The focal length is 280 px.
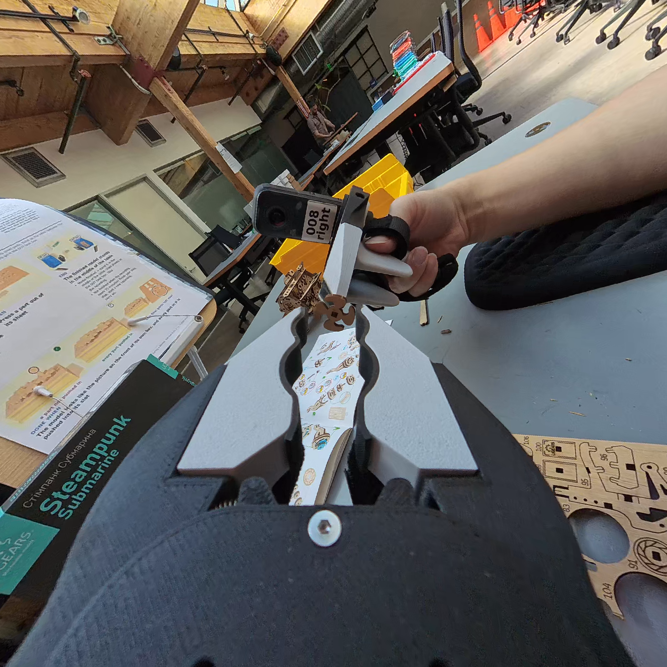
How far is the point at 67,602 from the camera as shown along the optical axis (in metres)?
0.045

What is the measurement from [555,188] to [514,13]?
725.7cm

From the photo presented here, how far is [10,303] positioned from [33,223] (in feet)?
0.462

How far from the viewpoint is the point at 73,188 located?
148.20 inches

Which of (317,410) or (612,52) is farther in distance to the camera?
(612,52)

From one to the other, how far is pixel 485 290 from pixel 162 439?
0.945ft

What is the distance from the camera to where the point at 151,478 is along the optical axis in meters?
0.062

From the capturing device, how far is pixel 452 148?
6.120 ft

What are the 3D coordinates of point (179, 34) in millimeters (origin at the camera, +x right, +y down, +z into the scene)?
(-1898, -3687, 3447)

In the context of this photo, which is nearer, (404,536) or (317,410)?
(404,536)

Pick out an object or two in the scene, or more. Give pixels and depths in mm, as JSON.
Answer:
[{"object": "partly built wooden model", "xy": [299, 290], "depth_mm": 482}, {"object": "grey table", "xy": [541, 379], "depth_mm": 204}, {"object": "punched wooden parts sheet", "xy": [595, 512], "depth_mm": 143}, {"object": "black model box", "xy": [90, 469], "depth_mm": 248}, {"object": "small wooden propeller", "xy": [334, 314], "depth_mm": 154}]

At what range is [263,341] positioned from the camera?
0.106m

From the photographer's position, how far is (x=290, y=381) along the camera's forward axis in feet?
0.339

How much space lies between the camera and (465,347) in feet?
0.867

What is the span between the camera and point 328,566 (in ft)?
0.150

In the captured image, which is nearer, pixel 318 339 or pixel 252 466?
pixel 252 466

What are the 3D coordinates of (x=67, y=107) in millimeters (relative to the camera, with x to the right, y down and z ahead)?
(-3723, -3163, 3923)

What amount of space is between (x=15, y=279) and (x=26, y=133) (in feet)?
17.325
